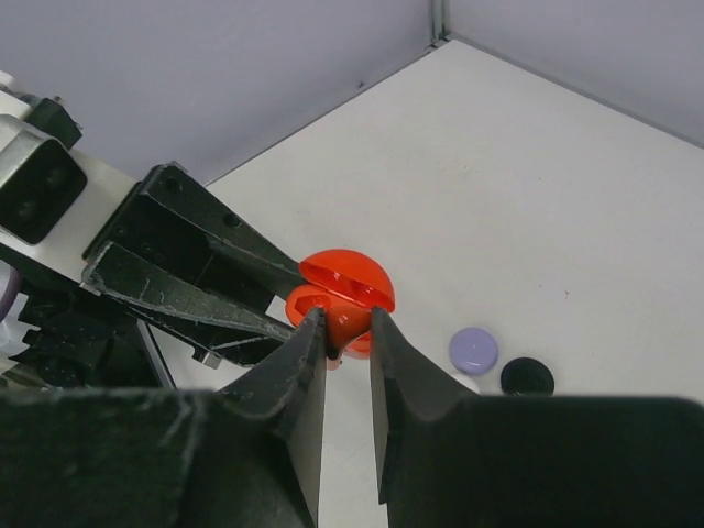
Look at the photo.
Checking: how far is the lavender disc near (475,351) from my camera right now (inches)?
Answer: 17.0in
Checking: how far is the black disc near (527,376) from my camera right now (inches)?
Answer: 16.1in
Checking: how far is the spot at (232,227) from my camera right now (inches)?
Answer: 8.6in
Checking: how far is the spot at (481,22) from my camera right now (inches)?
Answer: 29.9in
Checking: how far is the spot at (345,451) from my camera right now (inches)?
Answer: 16.4in
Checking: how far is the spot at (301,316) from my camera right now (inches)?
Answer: 7.5in
